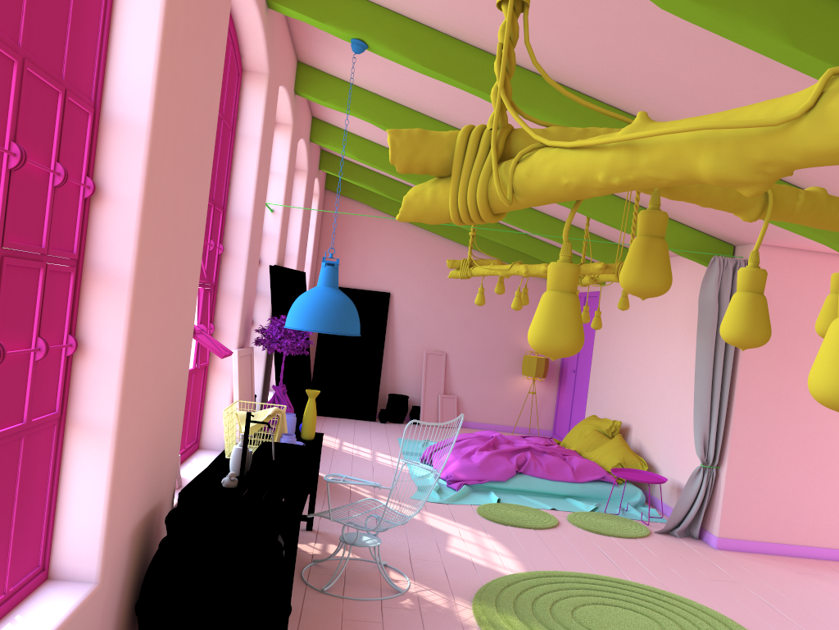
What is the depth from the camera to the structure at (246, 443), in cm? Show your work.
Edges: (251, 412), (243, 476)
Real span parallel to the image plane ≈ 38.2 cm
Span in pixels = sqrt((251 - 243)^2 + (476 - 412)^2) = 64 px
Focal length ≈ 730 px
Distance = focal length * real span / span in pixels = 730 * 38.2 / 64 = 435.7 cm
